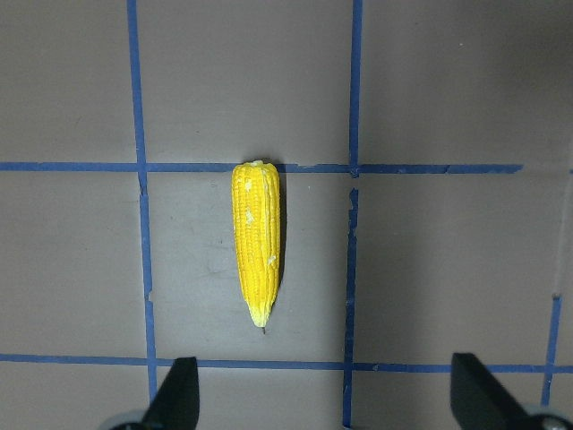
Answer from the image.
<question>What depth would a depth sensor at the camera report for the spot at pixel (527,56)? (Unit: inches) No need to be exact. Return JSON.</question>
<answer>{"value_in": 17}</answer>
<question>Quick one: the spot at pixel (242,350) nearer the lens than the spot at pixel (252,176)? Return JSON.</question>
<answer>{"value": false}</answer>
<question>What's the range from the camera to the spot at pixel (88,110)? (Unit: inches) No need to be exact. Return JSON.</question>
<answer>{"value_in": 18}</answer>
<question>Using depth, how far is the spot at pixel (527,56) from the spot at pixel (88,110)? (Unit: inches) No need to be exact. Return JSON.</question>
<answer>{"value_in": 19}</answer>
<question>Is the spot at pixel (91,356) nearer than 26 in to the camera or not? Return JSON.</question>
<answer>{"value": true}</answer>
